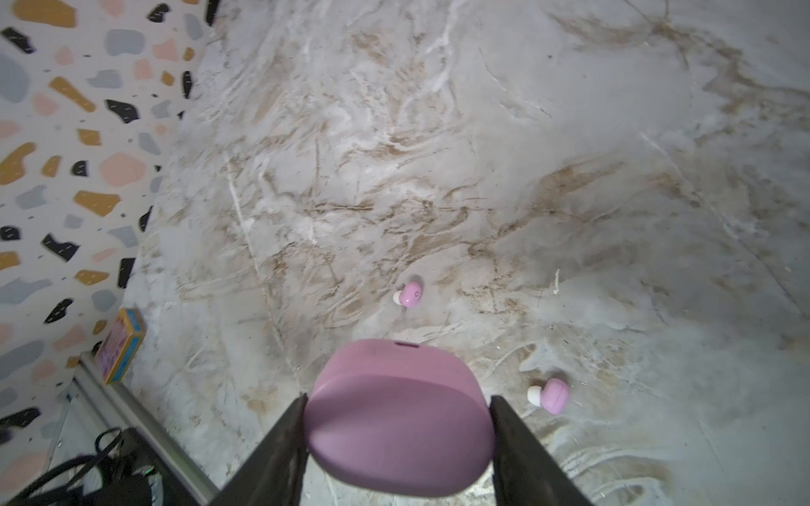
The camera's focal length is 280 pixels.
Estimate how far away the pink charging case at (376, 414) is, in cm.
8.3
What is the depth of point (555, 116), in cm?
23.6
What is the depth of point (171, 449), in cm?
35.8
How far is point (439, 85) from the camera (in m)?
0.288
